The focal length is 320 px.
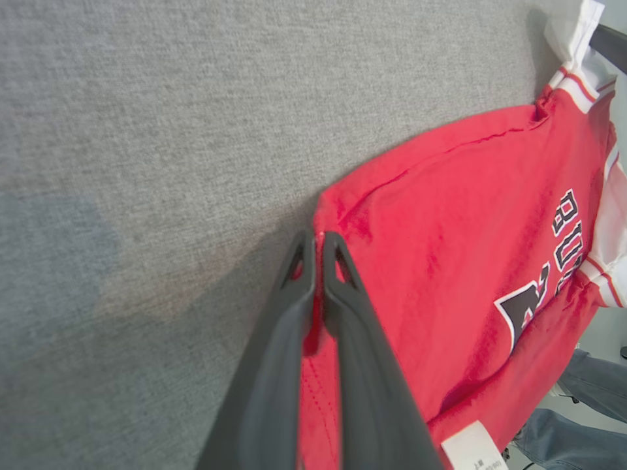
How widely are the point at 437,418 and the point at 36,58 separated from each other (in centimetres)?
20.9

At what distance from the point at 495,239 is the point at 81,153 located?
20.2 centimetres

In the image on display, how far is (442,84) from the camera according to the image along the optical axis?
169 mm

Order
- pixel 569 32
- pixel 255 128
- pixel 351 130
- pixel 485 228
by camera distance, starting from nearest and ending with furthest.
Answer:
pixel 255 128 < pixel 351 130 < pixel 485 228 < pixel 569 32

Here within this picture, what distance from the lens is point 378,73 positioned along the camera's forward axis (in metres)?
0.14

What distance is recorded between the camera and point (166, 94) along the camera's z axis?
9.2 cm

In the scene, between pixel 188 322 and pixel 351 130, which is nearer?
pixel 188 322

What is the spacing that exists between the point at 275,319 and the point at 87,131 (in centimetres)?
7.1

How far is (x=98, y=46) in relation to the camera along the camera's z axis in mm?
82

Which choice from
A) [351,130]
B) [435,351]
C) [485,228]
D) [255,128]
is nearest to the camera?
[255,128]

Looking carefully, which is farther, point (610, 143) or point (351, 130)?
point (610, 143)

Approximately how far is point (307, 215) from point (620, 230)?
0.30 metres

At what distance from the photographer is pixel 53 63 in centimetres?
7.7

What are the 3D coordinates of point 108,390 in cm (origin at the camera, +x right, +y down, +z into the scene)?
(-5.7, 4.3, 8.6)

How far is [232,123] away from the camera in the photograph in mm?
104

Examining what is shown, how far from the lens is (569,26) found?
0.744 ft

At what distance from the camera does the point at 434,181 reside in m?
0.16

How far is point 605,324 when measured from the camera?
142.5 centimetres

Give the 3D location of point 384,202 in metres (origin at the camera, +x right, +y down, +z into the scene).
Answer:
(0.032, -0.014, 0.144)

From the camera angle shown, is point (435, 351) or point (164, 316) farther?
point (435, 351)

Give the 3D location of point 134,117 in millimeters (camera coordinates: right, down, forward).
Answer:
(-51, -34, 88)

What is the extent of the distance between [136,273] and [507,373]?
8.16 inches

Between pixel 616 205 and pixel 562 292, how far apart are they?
0.320 feet
